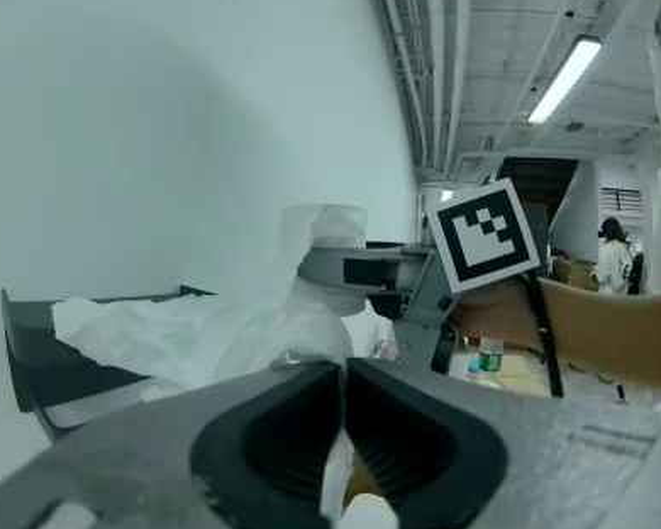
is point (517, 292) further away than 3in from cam yes
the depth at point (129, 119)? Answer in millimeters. approximately 175mm
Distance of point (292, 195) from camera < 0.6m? yes
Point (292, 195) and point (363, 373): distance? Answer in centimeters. approximately 41.7cm
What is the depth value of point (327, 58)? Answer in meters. approximately 0.520m
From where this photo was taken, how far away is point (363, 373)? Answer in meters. approximately 0.095m
